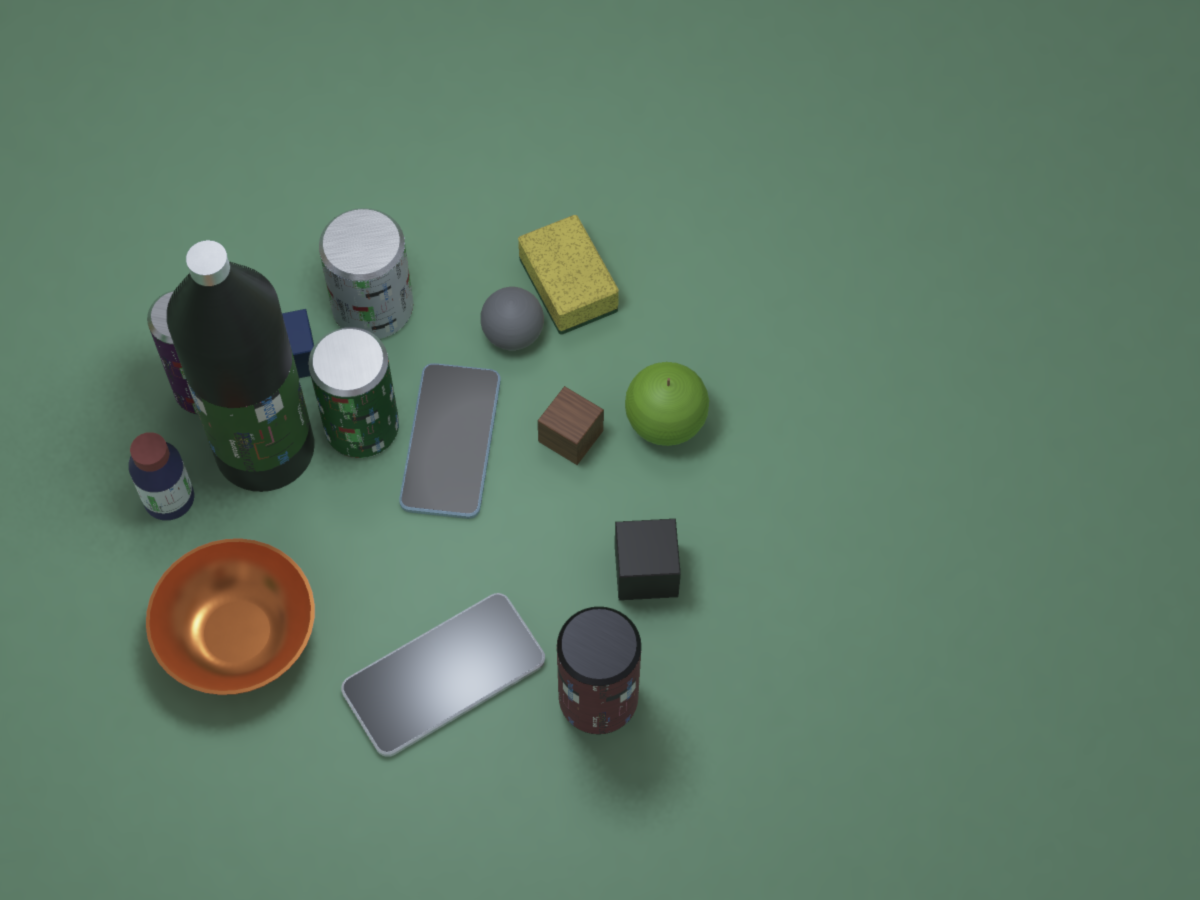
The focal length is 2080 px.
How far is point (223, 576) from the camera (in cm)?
175.9
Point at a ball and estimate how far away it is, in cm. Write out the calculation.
Pixel: (512, 318)
Edge pixels: (480, 318), (543, 318)
Apparent span = 543 - 480 = 63 px
Real span ~ 5.6 cm
Depth = focal length * real span / apparent span = 2080 * 5.6 / 63 = 184.9 cm
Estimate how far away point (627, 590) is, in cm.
174.5
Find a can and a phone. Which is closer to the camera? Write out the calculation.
Can: at (598, 669), depth ~ 160.7 cm
Phone: at (450, 441), depth ~ 182.3 cm
Depths: 160.7 < 182.3
Answer: can
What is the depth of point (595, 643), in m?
1.62
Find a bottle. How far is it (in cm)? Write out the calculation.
Pixel: (160, 477)
Edge pixels: (135, 485), (184, 466)
Apparent span = sqrt((184 - 135)**2 + (485 - 466)**2) = 53 px
Real span ~ 4.3 cm
Depth = focal length * real span / apparent span = 2080 * 4.3 / 53 = 168.8 cm
